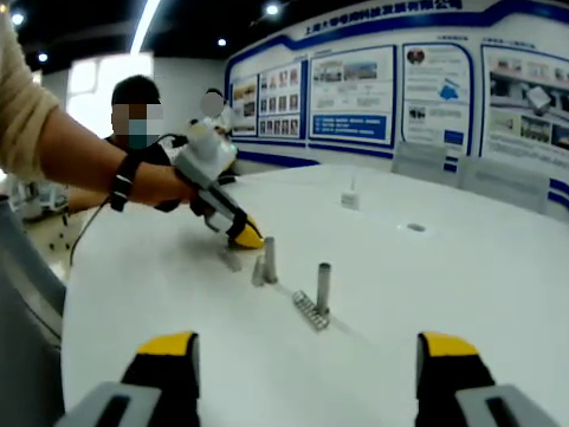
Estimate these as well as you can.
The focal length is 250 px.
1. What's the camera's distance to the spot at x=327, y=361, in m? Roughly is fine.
Close to 0.18 m.
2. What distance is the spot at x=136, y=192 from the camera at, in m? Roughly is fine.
Roughly 0.29 m from the viewpoint.
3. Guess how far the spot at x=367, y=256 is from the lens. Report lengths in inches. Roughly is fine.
14 in from the camera.
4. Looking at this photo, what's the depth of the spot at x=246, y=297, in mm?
The spot at x=246, y=297 sits about 267 mm away.
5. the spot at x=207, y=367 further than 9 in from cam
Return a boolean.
false
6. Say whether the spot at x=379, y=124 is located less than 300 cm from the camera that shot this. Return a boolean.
true
